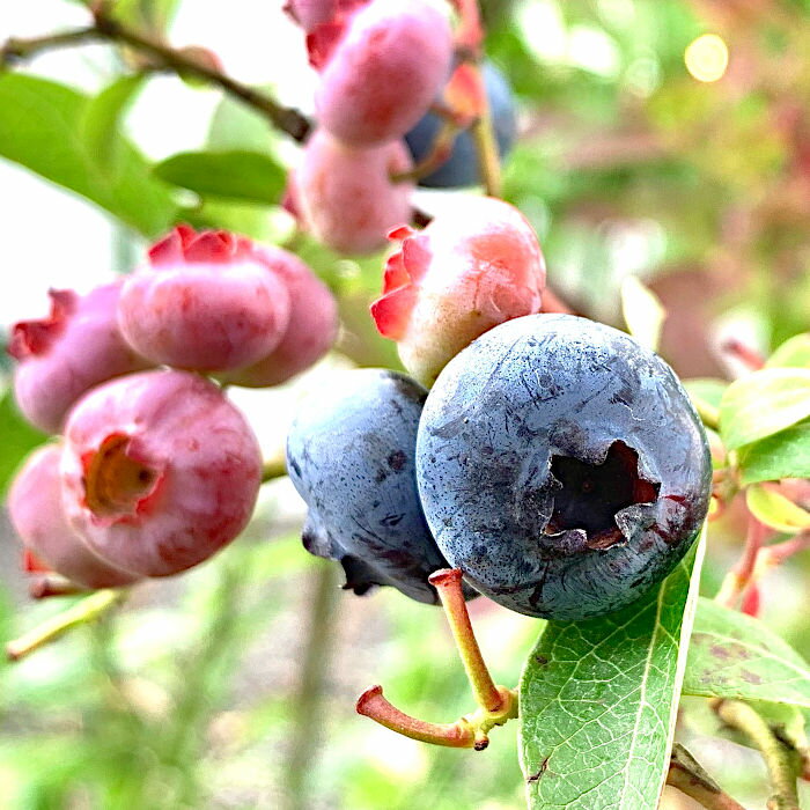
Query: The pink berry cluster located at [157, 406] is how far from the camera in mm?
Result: I'd say 92 millimetres.
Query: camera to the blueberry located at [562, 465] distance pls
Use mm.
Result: 78 millimetres.
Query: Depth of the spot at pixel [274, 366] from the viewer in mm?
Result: Depth: 106 millimetres.
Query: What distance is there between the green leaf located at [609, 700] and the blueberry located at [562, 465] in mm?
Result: Somewhere around 13 millimetres.
